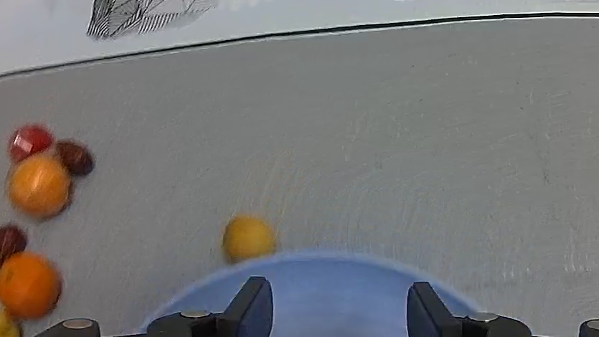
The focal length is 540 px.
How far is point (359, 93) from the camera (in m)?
0.35
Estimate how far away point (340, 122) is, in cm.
33.3
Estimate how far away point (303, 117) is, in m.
0.34
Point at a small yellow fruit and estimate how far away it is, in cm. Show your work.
Location: (247, 237)
Endpoints: (223, 241), (272, 230)
Size in pixels = sqrt((272 - 223)^2 + (241 - 230)^2) = 50 px
True size: about 2.6 cm
Depth = focal length * true size / size in pixels = 540 * 2.6 / 50 = 28.1 cm
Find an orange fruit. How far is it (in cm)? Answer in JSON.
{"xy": [28, 286], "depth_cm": 25.3}
